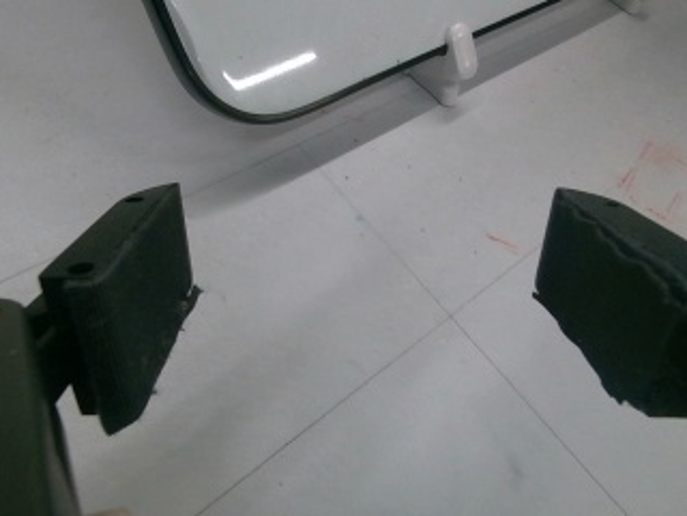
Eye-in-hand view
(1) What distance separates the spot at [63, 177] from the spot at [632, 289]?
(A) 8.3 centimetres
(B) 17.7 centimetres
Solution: (B)
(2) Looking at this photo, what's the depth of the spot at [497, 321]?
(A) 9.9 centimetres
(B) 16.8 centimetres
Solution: (B)
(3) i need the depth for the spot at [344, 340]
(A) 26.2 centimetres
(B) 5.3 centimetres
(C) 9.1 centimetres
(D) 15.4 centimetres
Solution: (D)
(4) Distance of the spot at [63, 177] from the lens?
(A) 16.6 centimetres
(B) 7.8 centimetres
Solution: (A)
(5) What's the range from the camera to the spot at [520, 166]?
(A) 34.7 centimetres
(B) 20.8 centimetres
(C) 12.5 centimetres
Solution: (B)
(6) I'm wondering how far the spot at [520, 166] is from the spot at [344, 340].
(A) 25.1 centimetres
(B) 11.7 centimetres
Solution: (B)
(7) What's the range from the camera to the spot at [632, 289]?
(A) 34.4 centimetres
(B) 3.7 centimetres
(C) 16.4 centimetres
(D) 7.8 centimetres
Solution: (D)
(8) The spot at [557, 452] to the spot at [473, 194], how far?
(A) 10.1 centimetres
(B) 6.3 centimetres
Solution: (A)
